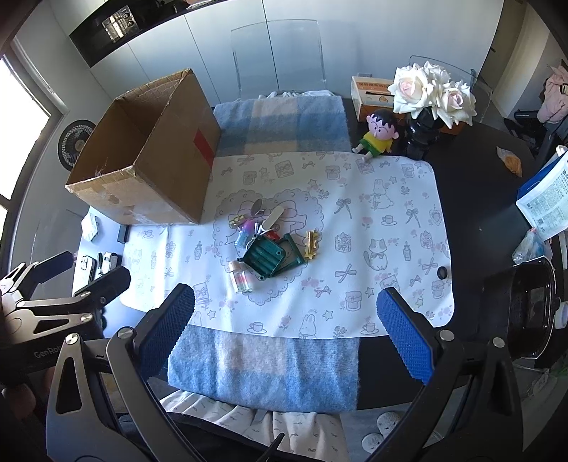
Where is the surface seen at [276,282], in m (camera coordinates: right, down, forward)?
(-0.015, 0.097, 0.404)

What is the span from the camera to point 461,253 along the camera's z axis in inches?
14.63

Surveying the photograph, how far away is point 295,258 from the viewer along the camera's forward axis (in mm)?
413

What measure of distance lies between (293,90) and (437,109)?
0.957 m

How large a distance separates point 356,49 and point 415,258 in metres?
1.226

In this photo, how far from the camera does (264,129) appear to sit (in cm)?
53.3

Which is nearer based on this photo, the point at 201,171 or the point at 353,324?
the point at 353,324

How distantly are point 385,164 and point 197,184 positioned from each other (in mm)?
430

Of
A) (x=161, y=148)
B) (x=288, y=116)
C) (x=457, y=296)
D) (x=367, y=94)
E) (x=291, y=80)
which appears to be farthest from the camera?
(x=291, y=80)

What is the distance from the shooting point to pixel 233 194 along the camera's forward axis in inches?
18.75

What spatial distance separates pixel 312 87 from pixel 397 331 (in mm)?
1242

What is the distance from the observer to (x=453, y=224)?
39.4cm

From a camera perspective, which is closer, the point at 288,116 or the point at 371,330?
the point at 371,330

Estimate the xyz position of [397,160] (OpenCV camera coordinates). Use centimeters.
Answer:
(27.3, -16.7, 46.1)

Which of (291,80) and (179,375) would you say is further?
(291,80)

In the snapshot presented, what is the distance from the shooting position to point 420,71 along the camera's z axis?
9.96 inches

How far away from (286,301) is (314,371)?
0.482 ft

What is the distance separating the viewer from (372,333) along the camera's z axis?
352 mm

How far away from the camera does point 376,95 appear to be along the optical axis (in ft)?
1.504

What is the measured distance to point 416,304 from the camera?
1.172 feet

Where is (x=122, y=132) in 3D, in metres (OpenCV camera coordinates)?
(-0.458, -0.272, 0.449)

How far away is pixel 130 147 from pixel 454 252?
0.883 meters

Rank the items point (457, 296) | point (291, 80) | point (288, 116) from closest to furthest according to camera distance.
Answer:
point (457, 296) → point (288, 116) → point (291, 80)
